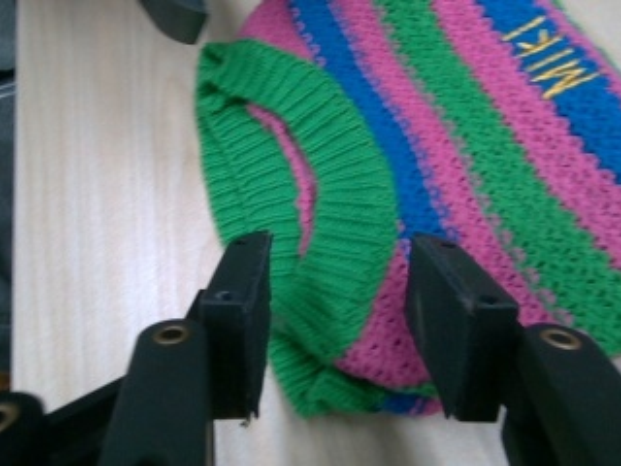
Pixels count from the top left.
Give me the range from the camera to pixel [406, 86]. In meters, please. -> Maybe 0.151 m.
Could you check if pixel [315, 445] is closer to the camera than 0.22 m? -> Yep
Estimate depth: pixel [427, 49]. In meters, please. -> Its depth is about 0.156 m.
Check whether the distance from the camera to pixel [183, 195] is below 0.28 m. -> Yep
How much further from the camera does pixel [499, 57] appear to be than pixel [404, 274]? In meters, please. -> Depth difference is 0.049 m.
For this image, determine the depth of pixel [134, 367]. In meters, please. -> Depth: 0.058 m.
